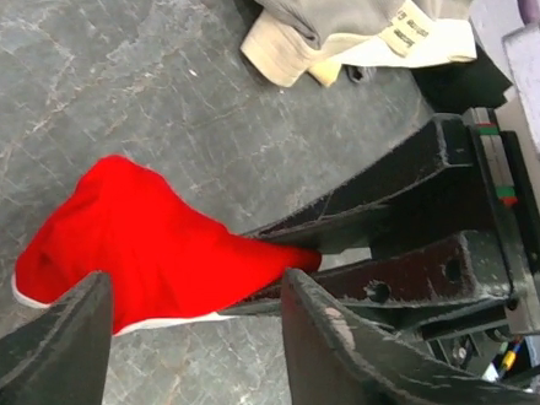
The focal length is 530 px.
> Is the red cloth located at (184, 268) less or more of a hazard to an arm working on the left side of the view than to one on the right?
more
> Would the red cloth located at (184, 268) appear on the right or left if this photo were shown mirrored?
right
